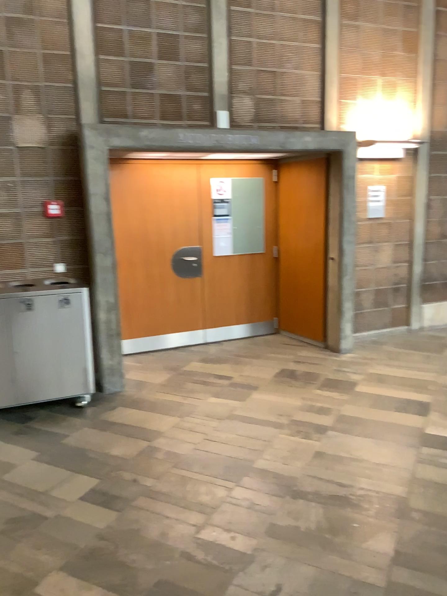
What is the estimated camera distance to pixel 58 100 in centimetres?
413

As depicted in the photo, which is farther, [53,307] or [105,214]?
[105,214]

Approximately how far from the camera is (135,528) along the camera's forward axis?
8.22 ft

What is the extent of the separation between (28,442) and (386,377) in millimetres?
3039

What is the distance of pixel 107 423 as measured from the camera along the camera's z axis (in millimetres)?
3721

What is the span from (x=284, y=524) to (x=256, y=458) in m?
0.65

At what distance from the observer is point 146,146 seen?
4230 millimetres

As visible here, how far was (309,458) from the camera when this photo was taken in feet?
10.2

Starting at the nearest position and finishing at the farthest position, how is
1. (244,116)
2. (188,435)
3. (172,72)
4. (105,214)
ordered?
(188,435) < (105,214) < (172,72) < (244,116)

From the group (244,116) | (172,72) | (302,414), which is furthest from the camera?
(244,116)

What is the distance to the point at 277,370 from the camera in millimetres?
4758

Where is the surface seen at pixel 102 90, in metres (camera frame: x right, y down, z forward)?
(-1.03, -1.72, 4.23)

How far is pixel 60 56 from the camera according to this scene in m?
4.09

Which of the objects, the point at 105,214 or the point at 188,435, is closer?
the point at 188,435

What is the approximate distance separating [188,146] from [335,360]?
2520 mm

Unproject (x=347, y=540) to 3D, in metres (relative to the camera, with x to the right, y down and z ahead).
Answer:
(0.60, 1.20, 2.38)

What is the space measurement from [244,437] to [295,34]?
3.81m

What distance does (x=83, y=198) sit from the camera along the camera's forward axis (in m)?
4.32

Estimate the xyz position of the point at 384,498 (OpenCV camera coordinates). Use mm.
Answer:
(880, 1126, 2689)

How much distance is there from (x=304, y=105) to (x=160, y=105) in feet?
4.82

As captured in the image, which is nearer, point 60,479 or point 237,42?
point 60,479

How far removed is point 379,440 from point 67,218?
121 inches

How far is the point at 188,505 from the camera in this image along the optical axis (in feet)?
8.81
